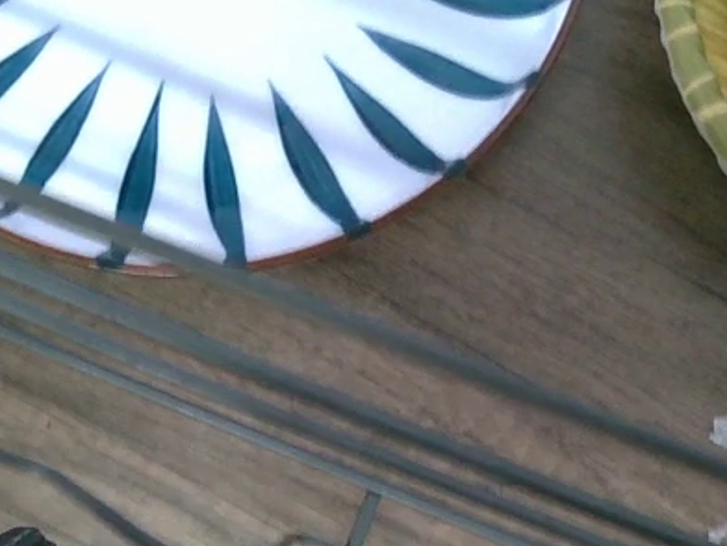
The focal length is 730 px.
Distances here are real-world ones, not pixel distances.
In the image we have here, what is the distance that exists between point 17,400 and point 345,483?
0.283 ft

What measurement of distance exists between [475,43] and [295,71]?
0.047 metres

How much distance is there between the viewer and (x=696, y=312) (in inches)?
7.16

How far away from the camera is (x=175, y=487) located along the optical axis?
17.9cm

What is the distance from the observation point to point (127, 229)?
179 millimetres

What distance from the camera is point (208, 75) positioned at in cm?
19.2

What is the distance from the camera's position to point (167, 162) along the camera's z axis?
0.186m

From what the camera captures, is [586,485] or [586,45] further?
[586,45]

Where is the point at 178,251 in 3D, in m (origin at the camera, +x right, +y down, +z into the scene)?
(-0.045, -0.005, 0.178)

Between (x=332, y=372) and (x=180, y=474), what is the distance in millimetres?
46

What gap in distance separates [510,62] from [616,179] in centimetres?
4.1

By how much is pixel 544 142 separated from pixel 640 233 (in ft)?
0.114

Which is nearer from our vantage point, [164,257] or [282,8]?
[164,257]

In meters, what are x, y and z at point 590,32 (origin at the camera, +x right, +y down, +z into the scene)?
(0.062, -0.065, 0.197)

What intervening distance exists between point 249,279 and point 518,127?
0.267ft

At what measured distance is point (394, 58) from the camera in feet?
0.618

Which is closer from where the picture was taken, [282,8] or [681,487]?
[681,487]

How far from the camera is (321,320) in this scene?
185 mm

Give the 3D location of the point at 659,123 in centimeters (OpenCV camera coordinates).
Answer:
(7.9, -4.0, 19.2)

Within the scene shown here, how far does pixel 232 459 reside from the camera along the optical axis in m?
0.180

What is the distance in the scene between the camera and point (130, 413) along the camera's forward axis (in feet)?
0.601
